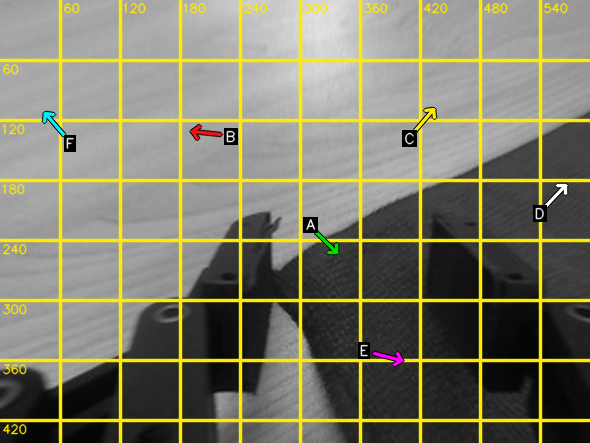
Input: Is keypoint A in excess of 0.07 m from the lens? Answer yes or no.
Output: yes
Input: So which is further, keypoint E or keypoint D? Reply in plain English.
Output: Between keypoint E and keypoint D, the one lying at greater depth is keypoint D.
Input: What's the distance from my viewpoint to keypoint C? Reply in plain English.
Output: Keypoint C appears at a camera distance of 0.155 m.
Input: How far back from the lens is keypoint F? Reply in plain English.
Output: The camera depth at keypoint F is 0.153 m.
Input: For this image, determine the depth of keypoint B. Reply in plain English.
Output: The depth of keypoint B is 0.149 m.
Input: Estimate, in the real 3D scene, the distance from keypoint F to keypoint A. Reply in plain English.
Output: Going straight from keypoint F to keypoint A covers 0.126 m.
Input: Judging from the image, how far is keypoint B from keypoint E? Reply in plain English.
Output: Keypoint E lies at a distance from keypoint B of about 0.107 m.
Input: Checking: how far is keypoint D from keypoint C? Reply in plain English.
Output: Straight-line distance, keypoint D to keypoint C: 0.056 m.
